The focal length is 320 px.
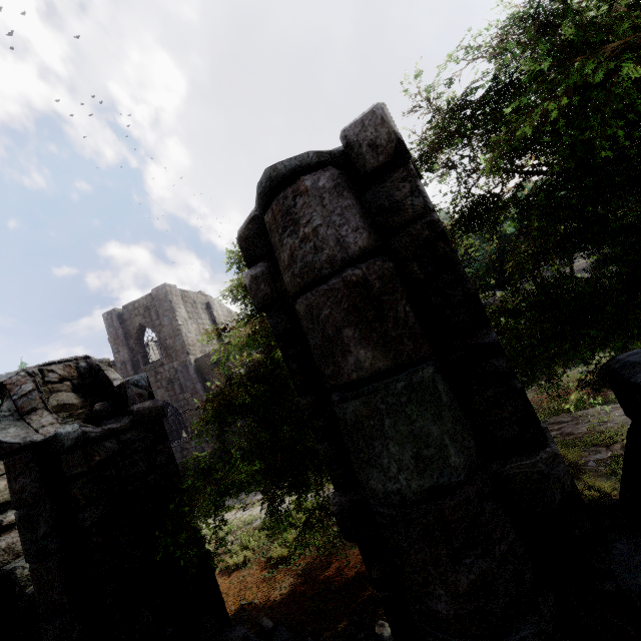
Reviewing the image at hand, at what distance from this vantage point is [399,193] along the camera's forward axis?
1838 mm

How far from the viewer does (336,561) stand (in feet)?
25.9

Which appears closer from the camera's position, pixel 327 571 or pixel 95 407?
pixel 95 407

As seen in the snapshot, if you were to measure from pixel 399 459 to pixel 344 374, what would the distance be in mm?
493

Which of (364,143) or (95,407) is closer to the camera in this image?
(364,143)

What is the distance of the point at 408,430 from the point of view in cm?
158

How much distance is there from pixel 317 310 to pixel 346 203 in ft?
2.06

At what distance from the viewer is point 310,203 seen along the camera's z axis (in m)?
1.79

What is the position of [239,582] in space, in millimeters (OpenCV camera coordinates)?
(-2160, 7016, 8586)

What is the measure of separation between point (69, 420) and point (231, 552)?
790cm

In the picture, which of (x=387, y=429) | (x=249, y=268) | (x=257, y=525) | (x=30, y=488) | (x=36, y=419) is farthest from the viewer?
(x=257, y=525)

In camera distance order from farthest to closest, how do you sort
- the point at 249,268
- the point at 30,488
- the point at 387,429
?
the point at 30,488 → the point at 249,268 → the point at 387,429

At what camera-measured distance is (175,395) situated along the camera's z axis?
75.1 feet

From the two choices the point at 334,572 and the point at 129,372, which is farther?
the point at 129,372

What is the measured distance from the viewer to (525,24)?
9.84 feet

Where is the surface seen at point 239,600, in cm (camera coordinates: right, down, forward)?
(-196, 679, 778)

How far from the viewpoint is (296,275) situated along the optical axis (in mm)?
1842

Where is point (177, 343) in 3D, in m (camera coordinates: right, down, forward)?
(-10.14, 1.60, 22.77)

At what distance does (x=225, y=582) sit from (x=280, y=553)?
68.5 inches

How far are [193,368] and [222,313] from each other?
8771 millimetres

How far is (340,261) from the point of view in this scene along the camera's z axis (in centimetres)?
172

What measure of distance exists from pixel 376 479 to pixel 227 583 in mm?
9933

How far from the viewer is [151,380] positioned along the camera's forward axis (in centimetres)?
2339
